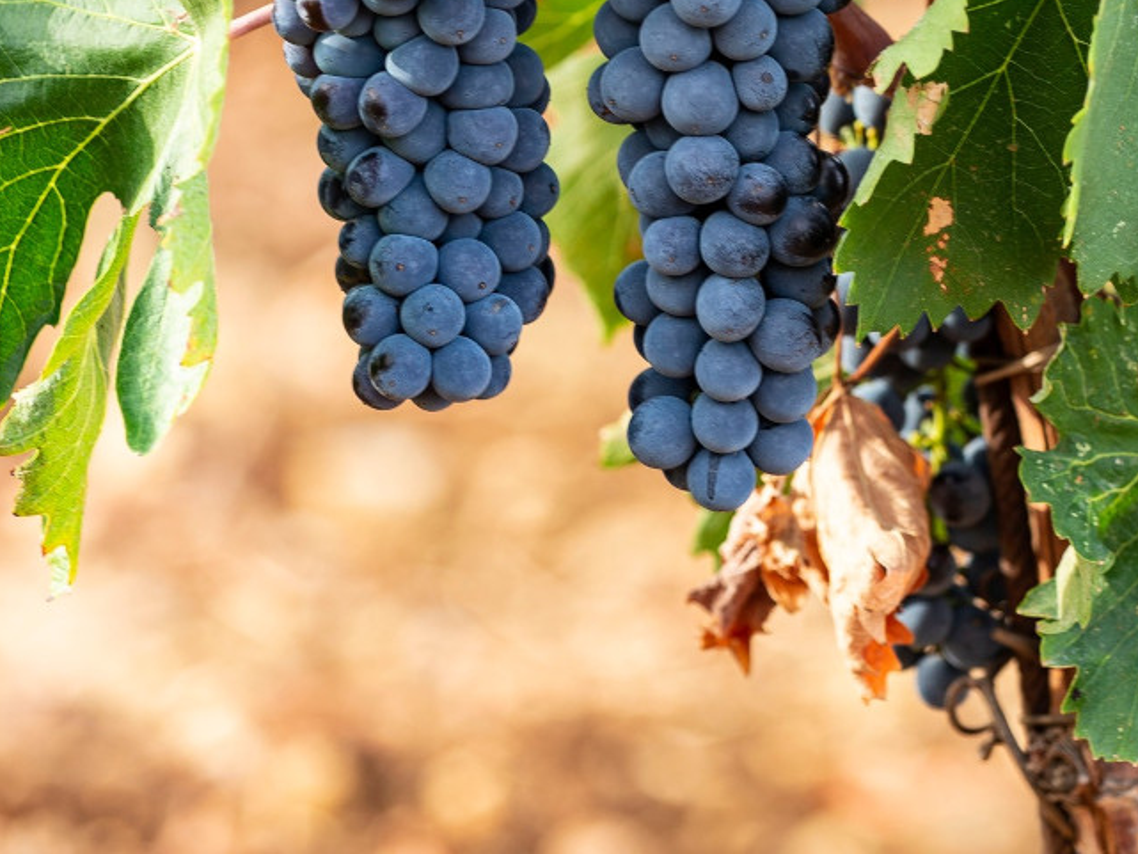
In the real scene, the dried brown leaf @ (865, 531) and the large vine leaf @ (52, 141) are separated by 20 centimeters, point to point.
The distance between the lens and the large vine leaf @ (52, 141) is 59 centimeters.
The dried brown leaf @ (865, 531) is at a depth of 60 centimeters.
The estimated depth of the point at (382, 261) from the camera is 54 centimeters.
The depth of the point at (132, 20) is 58 centimeters.
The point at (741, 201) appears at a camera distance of 53 centimeters.
